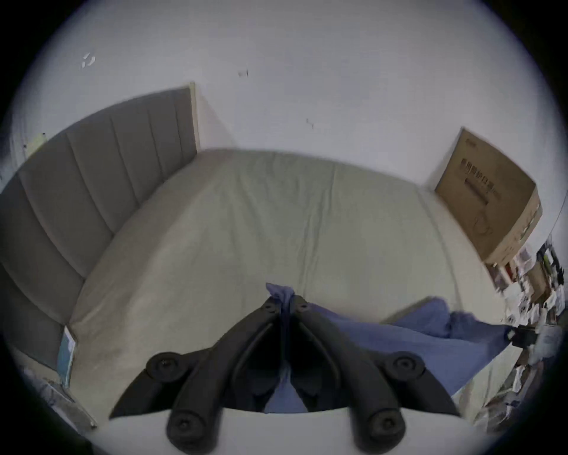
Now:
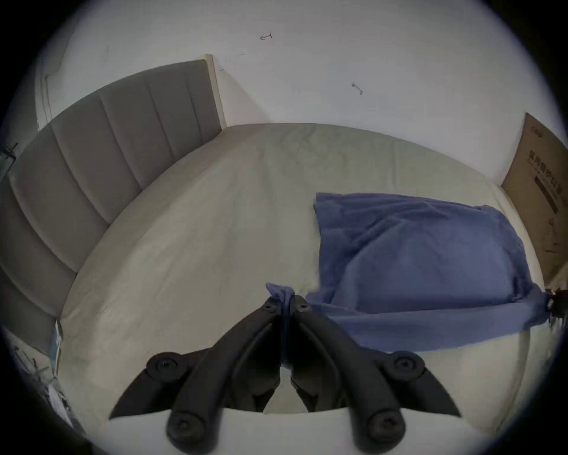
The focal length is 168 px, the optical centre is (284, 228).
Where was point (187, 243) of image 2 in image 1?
[202, 243]
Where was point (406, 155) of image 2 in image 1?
[345, 176]
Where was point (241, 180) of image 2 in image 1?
[229, 200]
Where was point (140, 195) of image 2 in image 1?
[139, 209]
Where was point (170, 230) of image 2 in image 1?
[184, 236]
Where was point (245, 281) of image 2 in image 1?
[248, 260]
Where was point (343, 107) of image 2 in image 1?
[299, 138]
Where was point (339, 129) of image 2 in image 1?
[295, 157]
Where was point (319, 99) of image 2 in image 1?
[280, 131]
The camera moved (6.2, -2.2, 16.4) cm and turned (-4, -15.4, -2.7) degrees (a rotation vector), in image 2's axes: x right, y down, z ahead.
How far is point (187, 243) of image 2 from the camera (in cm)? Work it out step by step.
In image 1: (202, 243)
Lens distortion: too large to triangulate
Depth by eye ≈ 23.2 cm
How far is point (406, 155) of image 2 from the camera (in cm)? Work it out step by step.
In image 1: (345, 176)
Lens distortion: too large to triangulate
Depth by eye ≈ 39.6 cm
